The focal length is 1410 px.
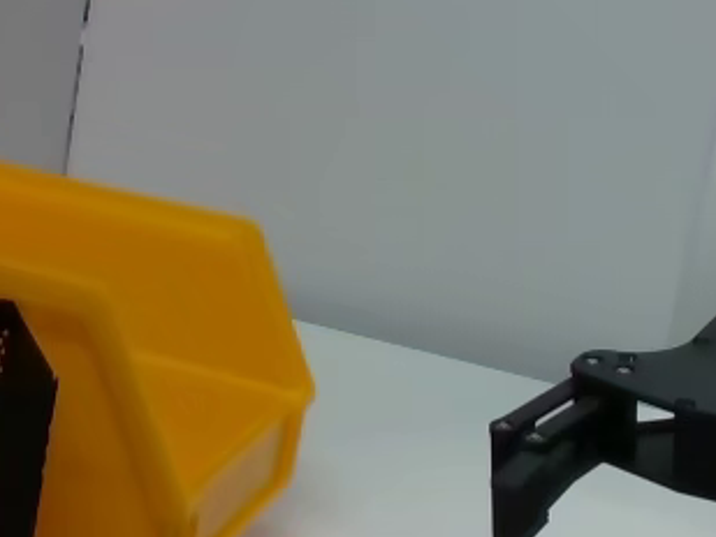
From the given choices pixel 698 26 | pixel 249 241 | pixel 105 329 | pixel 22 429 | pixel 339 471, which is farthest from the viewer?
pixel 698 26

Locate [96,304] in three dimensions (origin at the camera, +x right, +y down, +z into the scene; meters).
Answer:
(-0.075, 0.010, 0.404)

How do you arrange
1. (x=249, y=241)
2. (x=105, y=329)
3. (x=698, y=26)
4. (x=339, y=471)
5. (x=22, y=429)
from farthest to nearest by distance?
(x=698, y=26) > (x=339, y=471) > (x=249, y=241) > (x=105, y=329) > (x=22, y=429)

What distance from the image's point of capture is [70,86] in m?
0.906

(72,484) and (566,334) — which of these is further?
(566,334)

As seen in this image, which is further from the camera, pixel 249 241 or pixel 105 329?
pixel 249 241

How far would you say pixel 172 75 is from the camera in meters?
0.900

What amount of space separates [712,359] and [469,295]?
0.458m

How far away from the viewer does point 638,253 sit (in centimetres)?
85.2

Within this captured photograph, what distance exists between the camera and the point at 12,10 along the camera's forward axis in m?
0.815

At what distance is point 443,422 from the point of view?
0.730 meters

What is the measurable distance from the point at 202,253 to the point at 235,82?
1.221ft

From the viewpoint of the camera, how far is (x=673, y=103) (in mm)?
833

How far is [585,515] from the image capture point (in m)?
0.639

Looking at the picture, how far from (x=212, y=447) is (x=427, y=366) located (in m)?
0.317

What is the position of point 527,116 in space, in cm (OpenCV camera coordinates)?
(10.3, -9.2, 85.4)

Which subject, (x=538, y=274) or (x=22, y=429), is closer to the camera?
(x=22, y=429)

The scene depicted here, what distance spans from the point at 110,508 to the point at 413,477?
0.249 m

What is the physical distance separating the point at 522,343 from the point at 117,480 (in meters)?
0.490

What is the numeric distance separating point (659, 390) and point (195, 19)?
1.828 ft

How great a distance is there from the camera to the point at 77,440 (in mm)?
419

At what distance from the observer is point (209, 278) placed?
539mm

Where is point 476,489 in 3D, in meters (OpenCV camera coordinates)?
(0.054, 0.101, 0.645)
